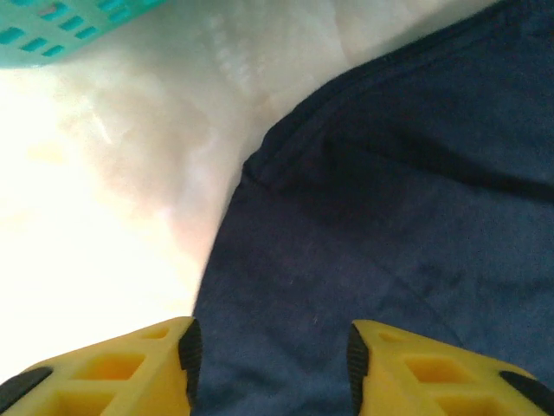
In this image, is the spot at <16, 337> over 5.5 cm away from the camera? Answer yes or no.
yes
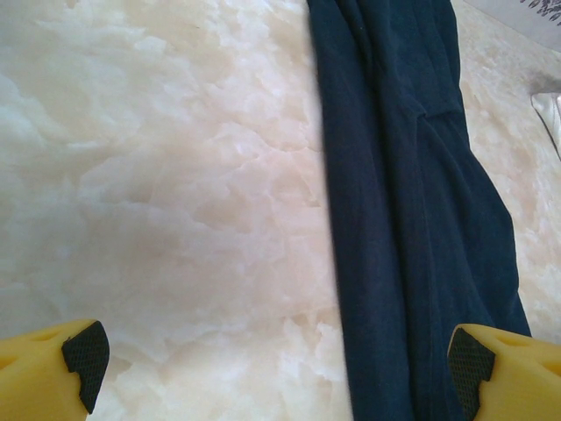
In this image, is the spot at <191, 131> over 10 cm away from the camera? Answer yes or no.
yes
